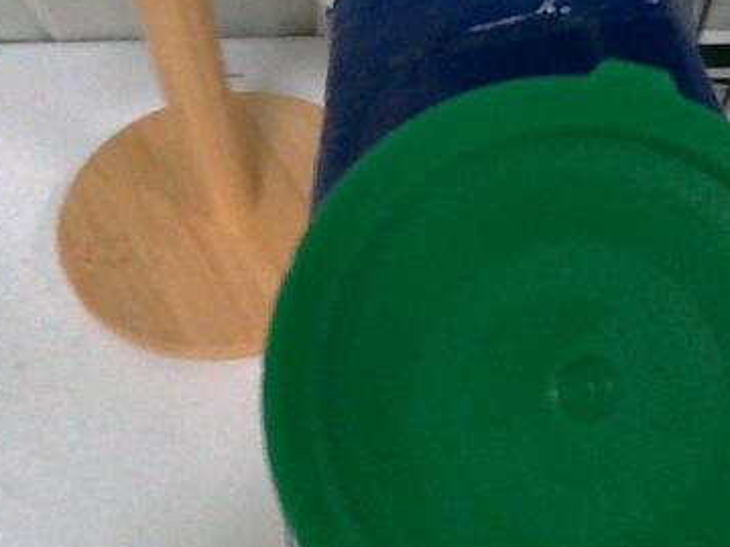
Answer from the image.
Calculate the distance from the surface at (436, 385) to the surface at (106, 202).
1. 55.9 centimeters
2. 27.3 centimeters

2

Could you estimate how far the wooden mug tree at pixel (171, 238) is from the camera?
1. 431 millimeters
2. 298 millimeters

2

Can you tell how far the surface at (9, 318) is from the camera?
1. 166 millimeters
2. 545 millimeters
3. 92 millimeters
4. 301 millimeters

4

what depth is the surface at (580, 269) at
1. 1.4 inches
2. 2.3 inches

2

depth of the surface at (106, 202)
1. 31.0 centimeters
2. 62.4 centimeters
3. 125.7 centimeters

1

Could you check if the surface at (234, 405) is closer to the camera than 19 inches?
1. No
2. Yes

2

